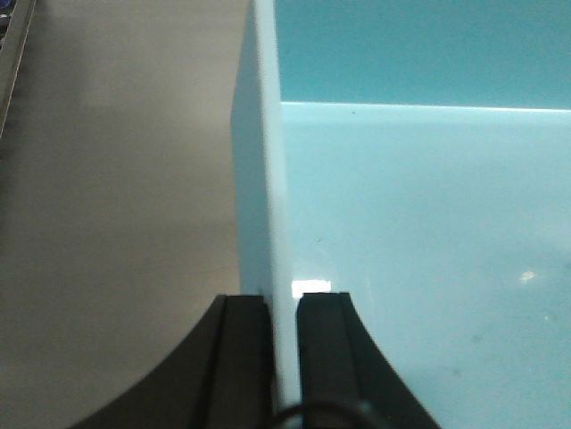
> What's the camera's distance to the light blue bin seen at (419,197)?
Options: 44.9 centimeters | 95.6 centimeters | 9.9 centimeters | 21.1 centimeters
21.1 centimeters
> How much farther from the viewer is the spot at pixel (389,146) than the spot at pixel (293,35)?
2.9 centimeters
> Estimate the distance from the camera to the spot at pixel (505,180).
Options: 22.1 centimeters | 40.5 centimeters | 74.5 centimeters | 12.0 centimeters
22.1 centimeters
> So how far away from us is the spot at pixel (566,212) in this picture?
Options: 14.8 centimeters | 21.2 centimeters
21.2 centimeters
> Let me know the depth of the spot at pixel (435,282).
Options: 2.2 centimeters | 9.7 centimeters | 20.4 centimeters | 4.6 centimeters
20.4 centimeters
